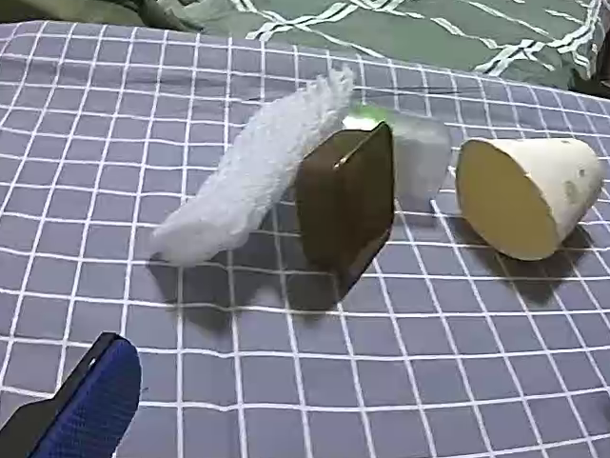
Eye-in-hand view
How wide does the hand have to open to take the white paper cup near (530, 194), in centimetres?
9 cm
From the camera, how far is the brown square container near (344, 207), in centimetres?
28 cm
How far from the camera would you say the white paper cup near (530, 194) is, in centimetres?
32 cm
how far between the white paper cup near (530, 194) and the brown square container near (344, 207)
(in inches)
4 in
